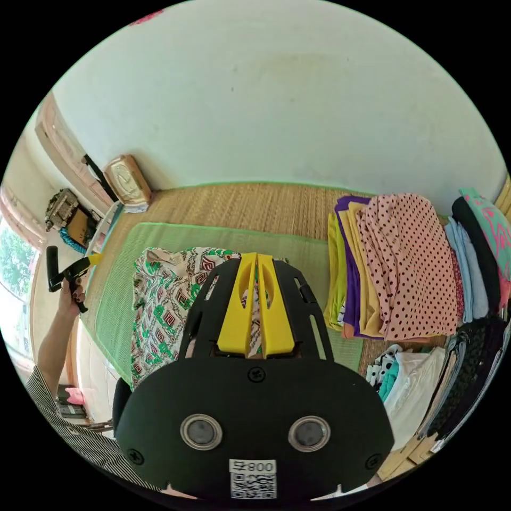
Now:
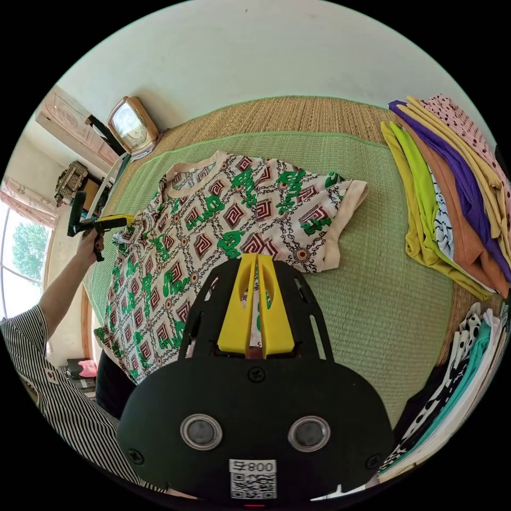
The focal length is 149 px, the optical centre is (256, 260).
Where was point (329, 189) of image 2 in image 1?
hidden
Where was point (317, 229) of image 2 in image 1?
hidden
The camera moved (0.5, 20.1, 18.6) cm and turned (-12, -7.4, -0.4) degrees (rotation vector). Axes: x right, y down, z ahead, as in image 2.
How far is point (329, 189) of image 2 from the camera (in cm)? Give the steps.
Same point in image 1: hidden, so can't triangulate
Depth ≈ 19.4 cm
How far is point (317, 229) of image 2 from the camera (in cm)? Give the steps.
Same point in image 1: hidden, so can't triangulate
Depth ≈ 19.8 cm
